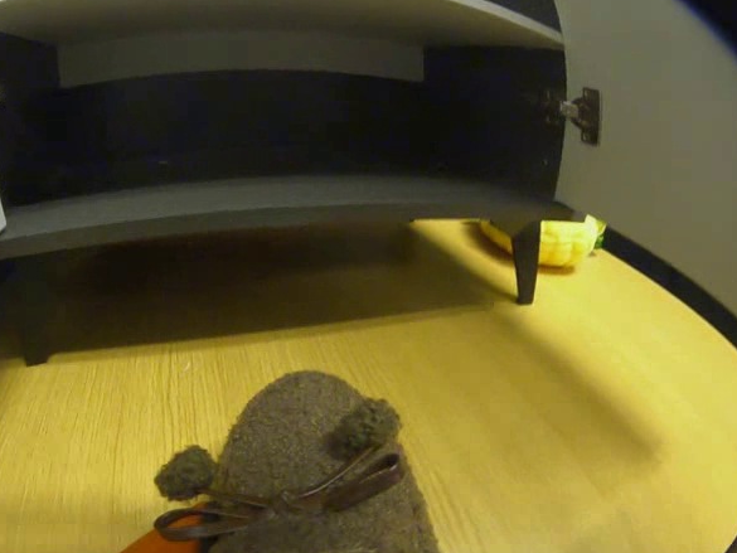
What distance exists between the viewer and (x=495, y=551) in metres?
0.16

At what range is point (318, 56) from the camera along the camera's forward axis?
41.6 cm

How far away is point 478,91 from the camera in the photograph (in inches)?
16.62

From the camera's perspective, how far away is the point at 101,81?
12.22 inches

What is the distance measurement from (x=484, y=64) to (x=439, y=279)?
11.36 inches

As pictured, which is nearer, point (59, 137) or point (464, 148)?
point (59, 137)

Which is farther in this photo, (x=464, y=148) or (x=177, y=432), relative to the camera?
(x=464, y=148)

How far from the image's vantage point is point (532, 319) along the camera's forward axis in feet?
1.27

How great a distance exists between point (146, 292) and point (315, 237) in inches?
8.55

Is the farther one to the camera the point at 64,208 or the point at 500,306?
the point at 500,306

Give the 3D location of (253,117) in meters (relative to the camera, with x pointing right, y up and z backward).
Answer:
(-0.116, 0.210, -0.418)

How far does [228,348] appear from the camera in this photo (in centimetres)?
27.9

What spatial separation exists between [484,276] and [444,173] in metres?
0.14

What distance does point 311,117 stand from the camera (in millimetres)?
451

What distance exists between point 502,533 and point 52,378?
0.32 m

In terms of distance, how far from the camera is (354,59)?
0.44 m

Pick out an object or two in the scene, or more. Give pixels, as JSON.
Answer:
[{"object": "brown fuzzy shoe", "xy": [304, 490]}, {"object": "wooden floor", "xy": [592, 438]}]

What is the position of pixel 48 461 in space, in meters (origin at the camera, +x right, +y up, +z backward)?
(-0.176, -0.123, -0.153)
